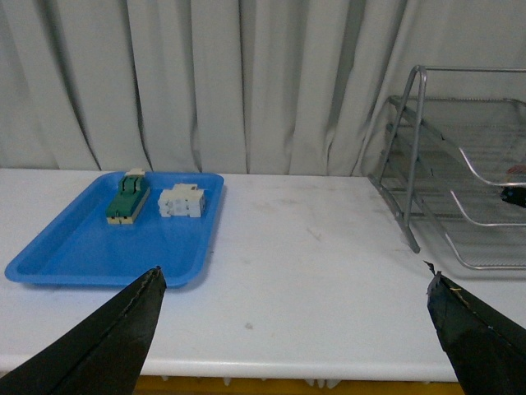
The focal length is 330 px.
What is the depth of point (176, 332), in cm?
38.6
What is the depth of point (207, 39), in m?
0.581
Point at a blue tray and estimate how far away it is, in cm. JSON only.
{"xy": [73, 247], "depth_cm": 52.3}
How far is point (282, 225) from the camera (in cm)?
58.7
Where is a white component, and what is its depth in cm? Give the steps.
Location: (182, 200)
Endpoints: (158, 200), (204, 200)
Apparent size = 204 - 158 = 46 px
Real size ≈ 8.2 cm
Distance from the camera = focal length × real size / apparent size = 330 × 8.2 / 46 = 58.8 cm
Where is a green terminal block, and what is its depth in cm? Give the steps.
Location: (128, 200)
Endpoints: (116, 193), (142, 206)
Apparent size = √((142 - 116)² + (206 - 193)²) = 29 px
Real size ≈ 5.3 cm
Distance from the camera = focal length × real size / apparent size = 330 × 5.3 / 29 = 60.3 cm
